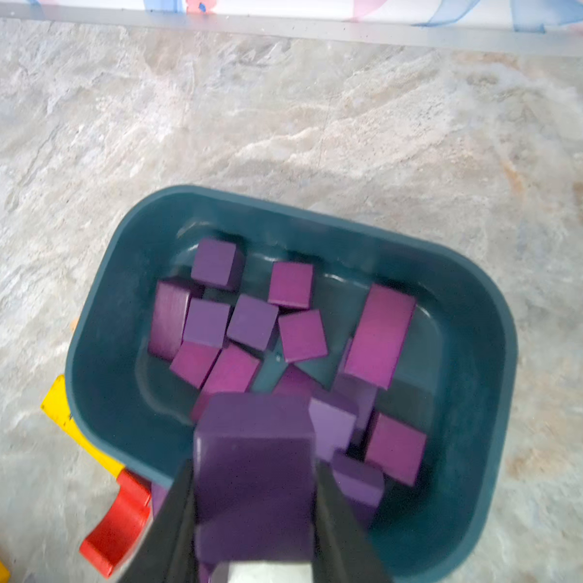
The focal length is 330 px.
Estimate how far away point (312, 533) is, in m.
0.080
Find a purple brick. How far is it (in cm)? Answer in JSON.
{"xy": [255, 436], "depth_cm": 7.9}
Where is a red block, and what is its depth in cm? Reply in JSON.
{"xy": [107, 547], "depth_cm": 21.8}
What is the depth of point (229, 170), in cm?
27.9
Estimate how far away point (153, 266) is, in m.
0.238
